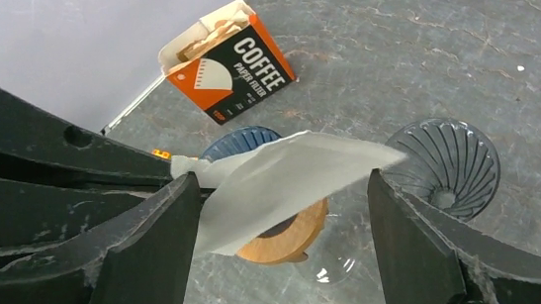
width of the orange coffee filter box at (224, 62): 0.137 meters.
